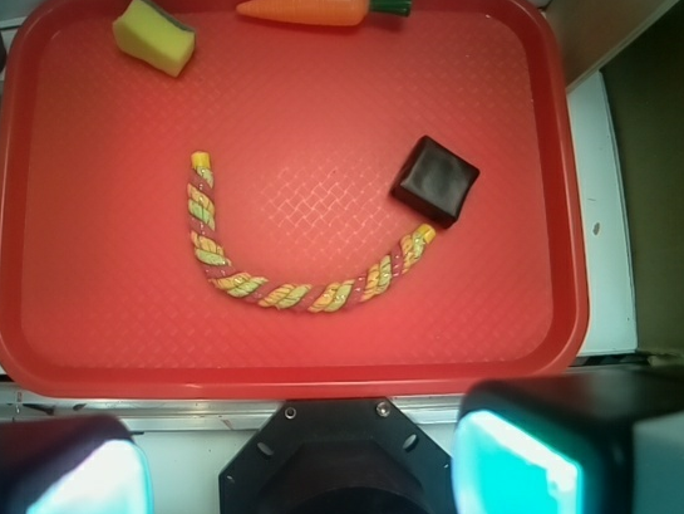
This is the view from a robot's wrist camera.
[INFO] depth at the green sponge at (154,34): 265 mm.
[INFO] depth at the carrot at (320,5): 290 mm.
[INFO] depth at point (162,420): 263 mm.
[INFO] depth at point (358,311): 278 mm.
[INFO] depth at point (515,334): 289 mm.
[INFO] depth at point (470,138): 302 mm.
